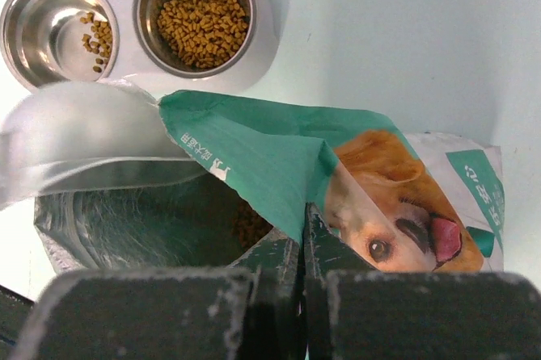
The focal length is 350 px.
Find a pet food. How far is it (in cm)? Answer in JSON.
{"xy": [200, 20], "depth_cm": 38.8}
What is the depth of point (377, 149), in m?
0.182
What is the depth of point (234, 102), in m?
0.146
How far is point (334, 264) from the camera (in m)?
0.082
